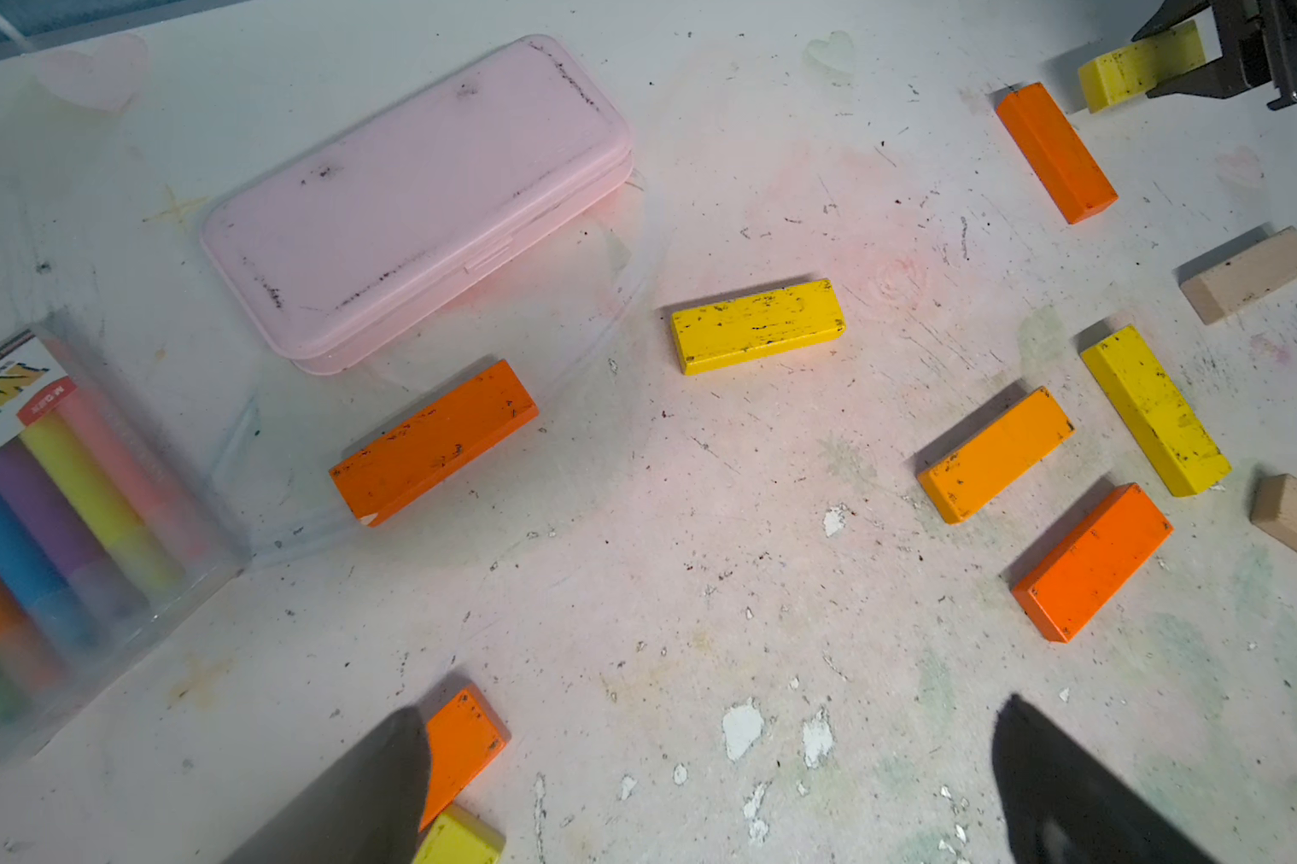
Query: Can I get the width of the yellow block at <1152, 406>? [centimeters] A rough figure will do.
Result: about 3 cm
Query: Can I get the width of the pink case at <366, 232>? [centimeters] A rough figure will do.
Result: about 9 cm
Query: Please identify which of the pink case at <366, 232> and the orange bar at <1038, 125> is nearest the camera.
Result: the pink case
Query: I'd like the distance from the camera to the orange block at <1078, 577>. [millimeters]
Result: about 284 mm
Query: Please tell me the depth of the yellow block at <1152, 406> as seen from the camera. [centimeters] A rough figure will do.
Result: about 32 cm
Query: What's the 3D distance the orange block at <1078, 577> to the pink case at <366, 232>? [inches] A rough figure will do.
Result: about 15 in
